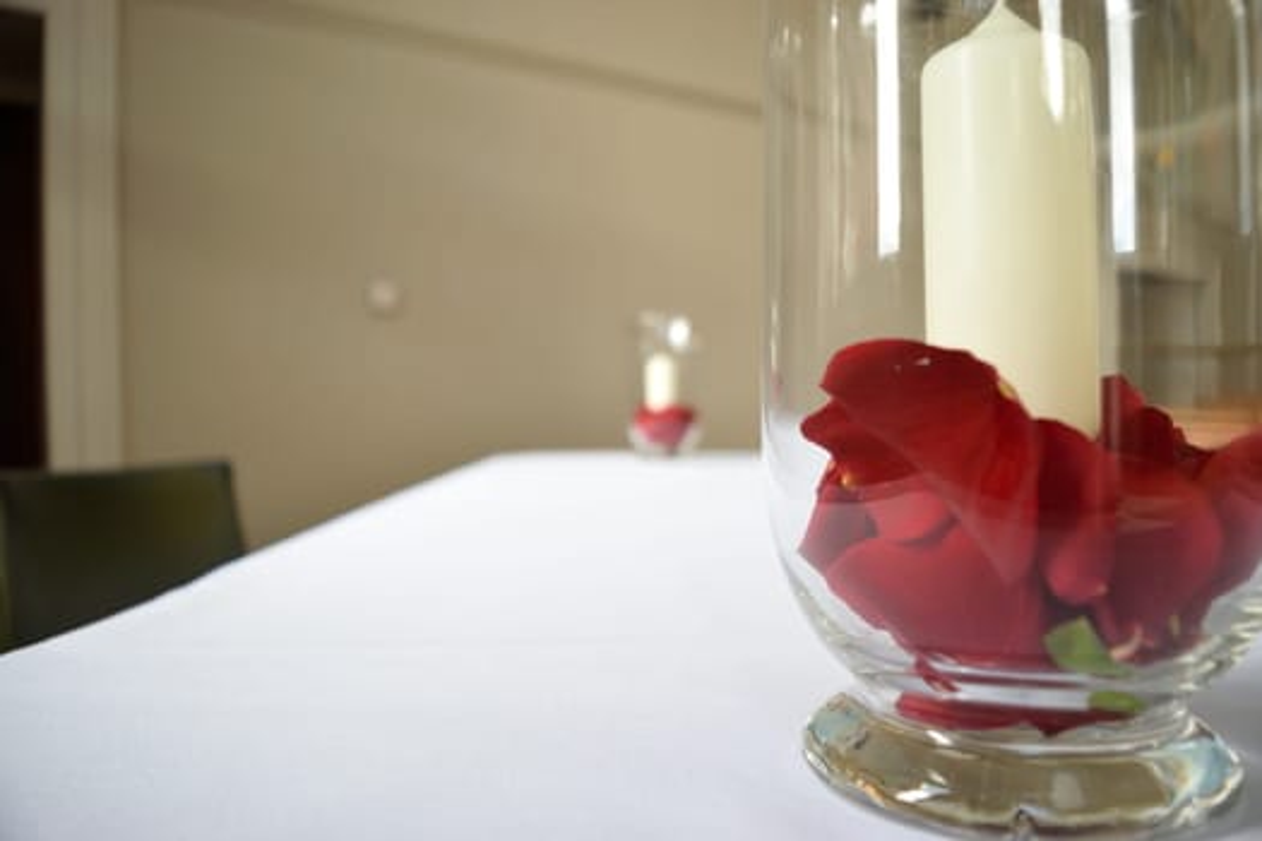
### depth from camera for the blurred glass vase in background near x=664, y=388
Approximately 63.6in

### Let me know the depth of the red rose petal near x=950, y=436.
Approximately 9.4in

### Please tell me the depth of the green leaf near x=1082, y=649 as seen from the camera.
Approximately 9.1in

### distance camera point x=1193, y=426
Approximately 10.6in

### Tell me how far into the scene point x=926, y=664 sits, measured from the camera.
Approximately 10.0in

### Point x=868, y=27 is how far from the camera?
Approximately 11.8in

